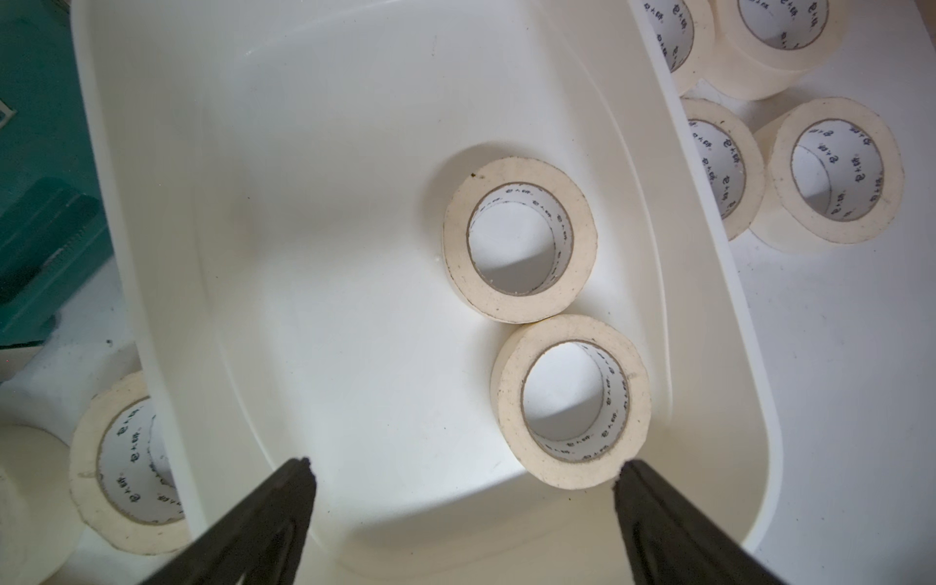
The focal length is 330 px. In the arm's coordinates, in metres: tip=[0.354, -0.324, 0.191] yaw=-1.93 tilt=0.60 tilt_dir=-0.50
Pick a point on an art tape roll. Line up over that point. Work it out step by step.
Art tape roll: pixel (125, 496)
Where the gripper would land: (446, 385)
Error right in the image ≈ -0.220 m
Error up in the image ≈ -0.063 m
Image right, in the arm's axes = (cos(yaw), sin(yaw)) = (cos(-1.93), sin(-1.93)) = (-0.352, -0.936)
Image up, in the arm's axes = (-sin(yaw), cos(yaw)) = (0.936, -0.352)
Move = error right × image right + error up × image up = -0.220 × (-0.352, -0.936) + (-0.063) × (0.936, -0.352) = (0.018, 0.228) m
New position = tip + move = (0.354, -0.324) + (0.018, 0.228) = (0.372, -0.096) m
Distance to move = √(0.018² + 0.228²) = 0.229 m
Lined up before moving (within 0.02 m)? 0.229 ≥ 0.02, so no
